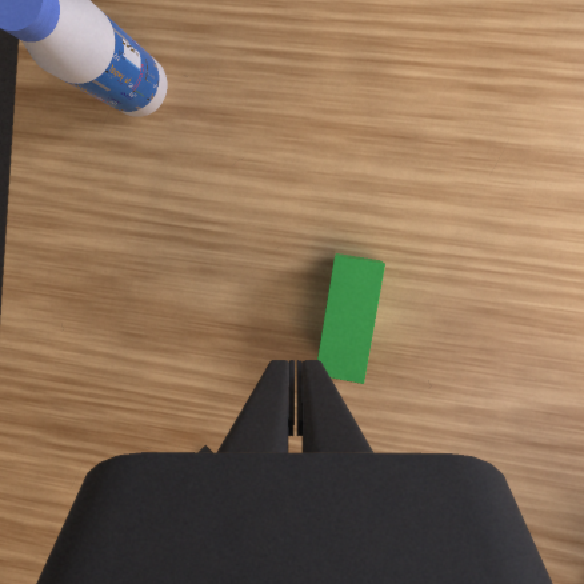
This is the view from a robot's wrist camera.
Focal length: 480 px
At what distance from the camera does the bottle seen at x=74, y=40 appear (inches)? 9.4
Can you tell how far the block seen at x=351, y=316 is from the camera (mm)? 303
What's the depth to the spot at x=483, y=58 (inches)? 12.3
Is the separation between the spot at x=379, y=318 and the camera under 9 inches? no
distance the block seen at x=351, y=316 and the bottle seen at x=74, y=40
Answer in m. 0.216
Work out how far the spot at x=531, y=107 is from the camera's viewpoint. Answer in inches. 12.3
